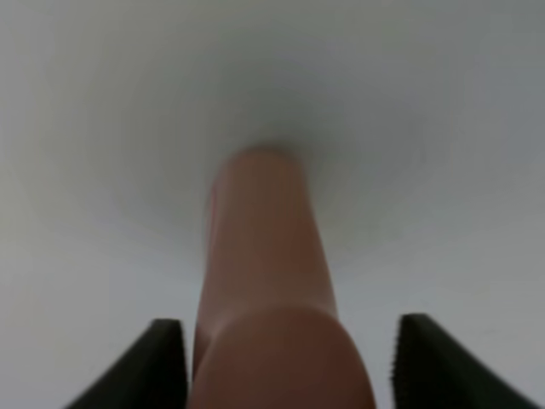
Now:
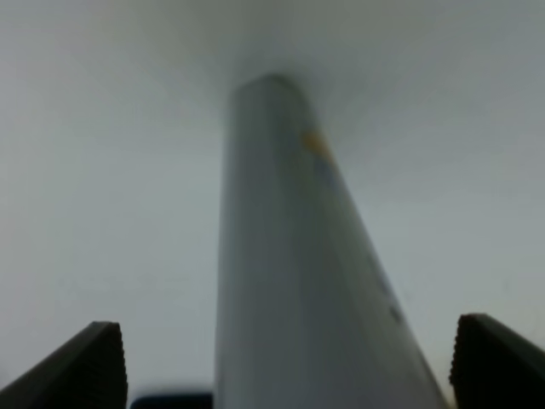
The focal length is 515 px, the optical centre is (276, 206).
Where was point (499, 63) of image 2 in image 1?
out of view
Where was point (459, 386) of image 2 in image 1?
on the gripper
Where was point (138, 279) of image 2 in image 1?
out of view
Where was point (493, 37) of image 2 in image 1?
out of view
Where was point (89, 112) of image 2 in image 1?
out of view
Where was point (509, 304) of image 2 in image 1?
out of view
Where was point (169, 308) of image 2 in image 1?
out of view
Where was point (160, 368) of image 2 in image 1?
out of view
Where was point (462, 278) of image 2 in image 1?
out of view
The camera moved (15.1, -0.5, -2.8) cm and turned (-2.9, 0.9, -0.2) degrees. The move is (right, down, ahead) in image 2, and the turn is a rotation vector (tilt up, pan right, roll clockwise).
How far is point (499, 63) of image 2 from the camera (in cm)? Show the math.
Same point in image 1: out of view, so can't triangulate
Estimated depth ≈ 17.6 cm
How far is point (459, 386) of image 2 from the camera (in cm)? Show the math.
Same point in image 1: it moves with the camera, so can't triangulate
Estimated depth ≈ 12.1 cm
